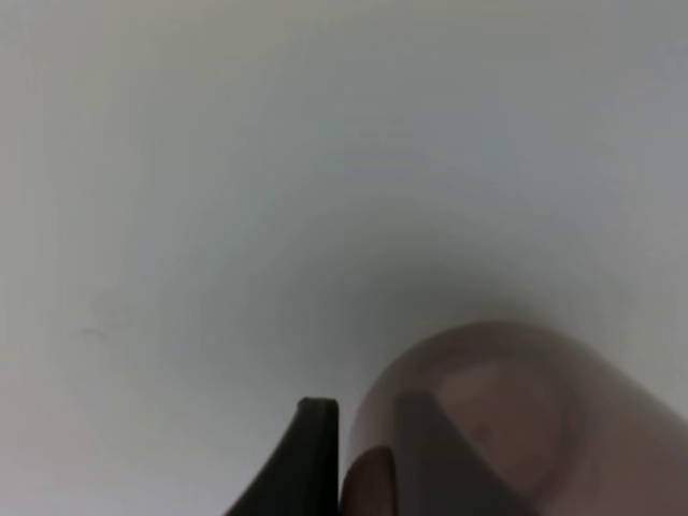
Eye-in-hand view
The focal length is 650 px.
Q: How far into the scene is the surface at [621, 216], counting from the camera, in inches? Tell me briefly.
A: That's 5.8in.
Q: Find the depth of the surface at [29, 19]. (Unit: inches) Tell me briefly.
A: The surface at [29, 19] sits about 5.5in away.
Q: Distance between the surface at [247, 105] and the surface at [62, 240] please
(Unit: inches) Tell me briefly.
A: Somewhere around 2.0in.
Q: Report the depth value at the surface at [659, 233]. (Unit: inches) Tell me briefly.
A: It's roughly 5.8in from the lens.
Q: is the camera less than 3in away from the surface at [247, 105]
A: nope
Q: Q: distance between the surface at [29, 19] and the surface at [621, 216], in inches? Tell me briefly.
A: 5.3in or so.
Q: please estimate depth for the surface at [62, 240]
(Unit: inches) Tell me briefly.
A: Roughly 5.8in from the viewpoint.
